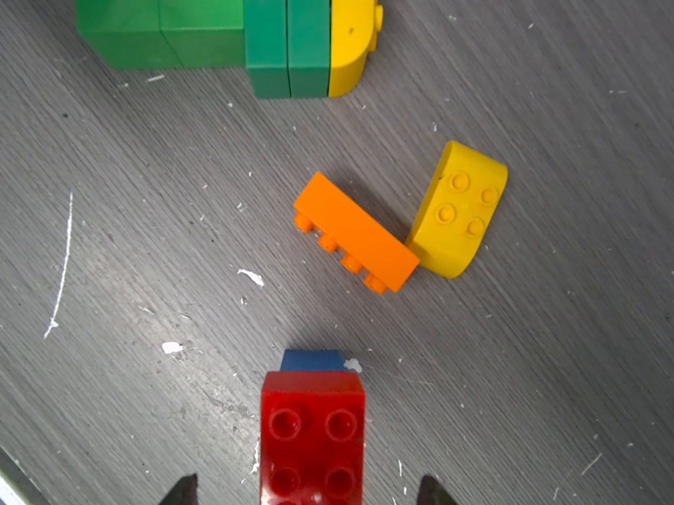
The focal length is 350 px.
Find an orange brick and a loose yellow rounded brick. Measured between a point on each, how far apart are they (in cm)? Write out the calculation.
Orange brick: pixel (353, 231), depth: about 16.4 cm
Loose yellow rounded brick: pixel (456, 210), depth: about 17.4 cm
Offset in the image plane: about 5.4 cm
Depth offset = 17.4 - 16.4 = 1.0 cm
Distance = sqrt(offset in the image plane^2 + depth offset^2) = sqrt(5.4^2 + 1.0^2) = 5.5 cm
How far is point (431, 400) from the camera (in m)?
0.202
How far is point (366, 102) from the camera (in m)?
0.190
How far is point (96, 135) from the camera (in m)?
0.191
